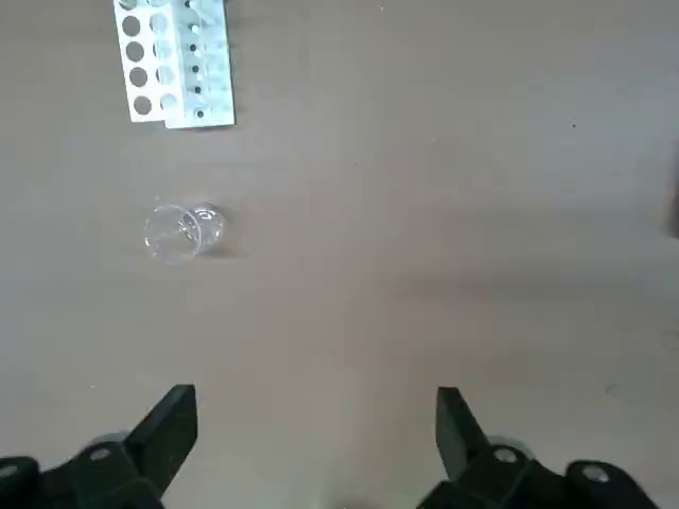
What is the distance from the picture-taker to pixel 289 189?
599 millimetres

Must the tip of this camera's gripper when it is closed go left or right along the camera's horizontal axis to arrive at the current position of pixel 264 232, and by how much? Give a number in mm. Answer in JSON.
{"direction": "left", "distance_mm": 106}

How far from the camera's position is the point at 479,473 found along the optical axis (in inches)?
3.56

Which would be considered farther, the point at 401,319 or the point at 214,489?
the point at 214,489

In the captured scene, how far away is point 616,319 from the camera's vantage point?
600 millimetres

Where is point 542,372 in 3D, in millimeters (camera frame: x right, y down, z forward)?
(308, 172, 625)

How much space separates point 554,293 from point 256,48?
0.549 metres

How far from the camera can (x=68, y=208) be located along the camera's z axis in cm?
63.4

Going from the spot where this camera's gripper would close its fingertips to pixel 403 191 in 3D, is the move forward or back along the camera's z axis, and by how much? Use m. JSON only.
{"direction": "forward", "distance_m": 0.431}

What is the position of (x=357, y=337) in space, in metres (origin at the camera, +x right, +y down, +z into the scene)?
(0.024, 0.119, 0.637)

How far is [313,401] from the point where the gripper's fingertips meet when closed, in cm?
54.1

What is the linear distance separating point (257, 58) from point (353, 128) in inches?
6.47

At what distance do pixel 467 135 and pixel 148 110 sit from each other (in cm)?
41.6

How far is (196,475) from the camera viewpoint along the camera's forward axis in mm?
714

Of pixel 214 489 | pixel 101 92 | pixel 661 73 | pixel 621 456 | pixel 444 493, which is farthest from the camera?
pixel 214 489

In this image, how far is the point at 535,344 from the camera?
616 millimetres

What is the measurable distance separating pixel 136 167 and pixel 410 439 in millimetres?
602

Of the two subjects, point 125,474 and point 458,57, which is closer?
point 125,474

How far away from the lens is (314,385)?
65.9 centimetres

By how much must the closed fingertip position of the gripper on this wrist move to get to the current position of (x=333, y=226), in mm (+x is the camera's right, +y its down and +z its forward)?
(-3, -101, 449)

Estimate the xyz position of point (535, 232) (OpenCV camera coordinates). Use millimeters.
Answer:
(276, -39, 584)

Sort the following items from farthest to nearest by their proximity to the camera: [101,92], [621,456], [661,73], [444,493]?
1. [621,456]
2. [101,92]
3. [661,73]
4. [444,493]

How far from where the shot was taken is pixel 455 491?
0.079m

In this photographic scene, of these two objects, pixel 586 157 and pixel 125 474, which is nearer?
pixel 125 474

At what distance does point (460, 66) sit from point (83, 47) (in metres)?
0.532

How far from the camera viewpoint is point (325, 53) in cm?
55.8

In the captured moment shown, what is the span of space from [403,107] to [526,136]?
172 millimetres
